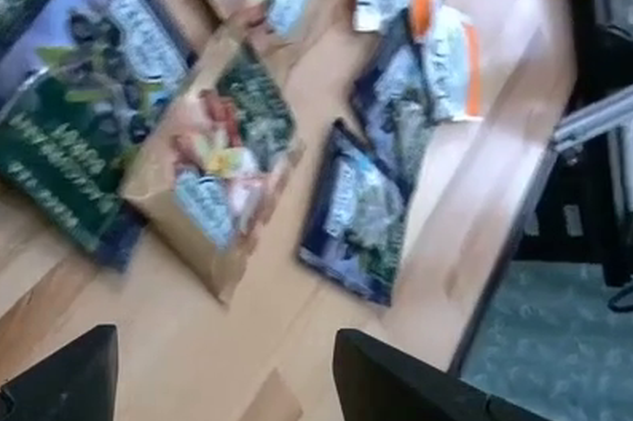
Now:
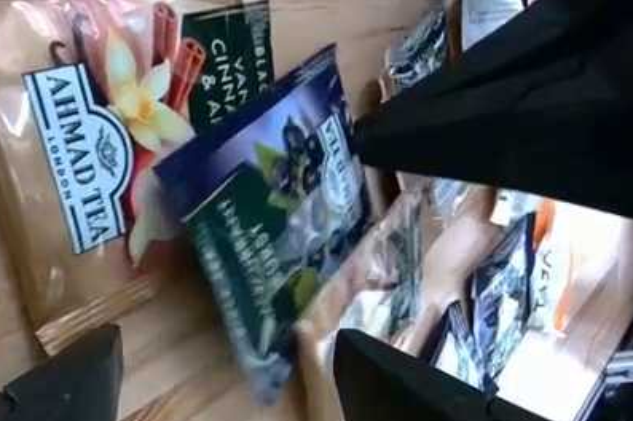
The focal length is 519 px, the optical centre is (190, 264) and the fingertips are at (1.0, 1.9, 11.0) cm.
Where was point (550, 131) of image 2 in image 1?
out of view
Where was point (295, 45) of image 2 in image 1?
out of view
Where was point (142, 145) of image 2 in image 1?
out of view
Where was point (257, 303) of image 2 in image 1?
[84, 192]
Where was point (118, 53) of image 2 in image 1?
out of view
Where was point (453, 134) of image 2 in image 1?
out of view
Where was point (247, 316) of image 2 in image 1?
[77, 206]
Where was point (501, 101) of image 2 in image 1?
out of view
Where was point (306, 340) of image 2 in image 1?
[148, 205]
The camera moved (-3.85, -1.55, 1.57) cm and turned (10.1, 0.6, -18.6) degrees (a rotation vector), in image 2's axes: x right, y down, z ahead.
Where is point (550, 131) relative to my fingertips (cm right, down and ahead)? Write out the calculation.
Match in image 1: out of view, so can't triangulate
Depth by eye ~ 12.2 cm
Right of the camera ~ 8.6 cm
Down from the camera ~ -3.2 cm
Offset = (right, down, depth) - fingertips = (8.6, -3.2, 12.2) - (1.0, 1.9, 11.0) = (7.6, -5.1, 1.2) cm
Between the fingers? no
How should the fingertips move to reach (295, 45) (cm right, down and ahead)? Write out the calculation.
Match in image 1: out of view, so can't triangulate
Depth by eye ~ 13.3 cm
Right of the camera = (x - centre x) * depth / focal length = (295 - 190) * 13.3 / 519 = 2.7 cm
Down from the camera = (y - centre y) * depth / focal length = (45 - 264) * 13.3 / 519 = -5.6 cm
Offset = (right, down, depth) - fingertips = (2.7, -5.6, 13.3) - (1.0, 1.9, 11.0) = (1.7, -7.5, 2.3) cm
Between the fingers? no
